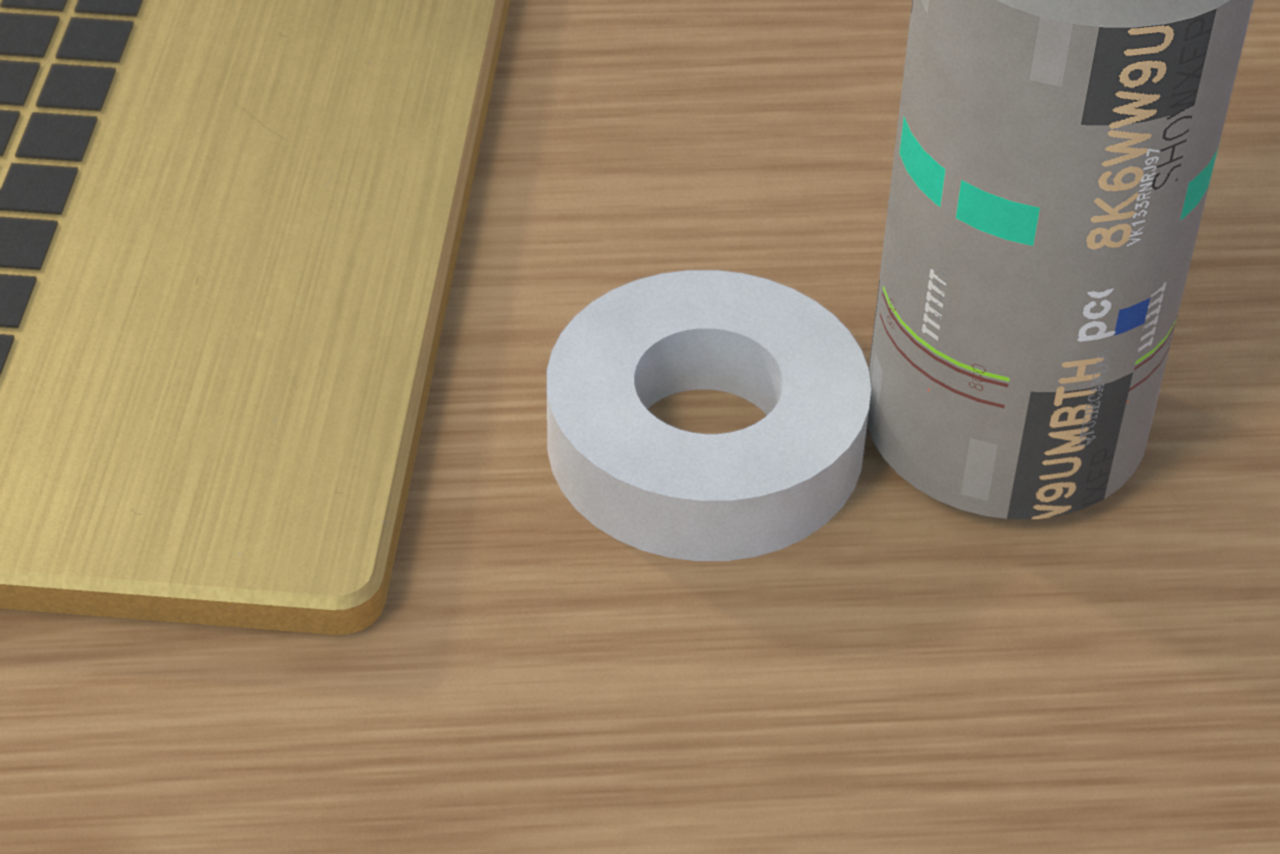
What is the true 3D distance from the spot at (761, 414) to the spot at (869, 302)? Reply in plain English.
Close to 4.5 cm.
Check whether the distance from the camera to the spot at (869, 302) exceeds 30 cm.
Yep.
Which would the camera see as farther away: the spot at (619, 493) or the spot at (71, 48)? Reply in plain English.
The spot at (71, 48) is further away.
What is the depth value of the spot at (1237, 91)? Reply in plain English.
62.4 cm from the camera.
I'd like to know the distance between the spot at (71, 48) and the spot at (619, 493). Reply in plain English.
I'd say 20.2 cm.
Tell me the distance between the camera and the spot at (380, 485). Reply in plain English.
Maybe 50.9 cm.
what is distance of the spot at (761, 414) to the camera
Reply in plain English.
Roughly 54.2 cm.
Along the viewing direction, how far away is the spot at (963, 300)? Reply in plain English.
Around 47.6 cm.
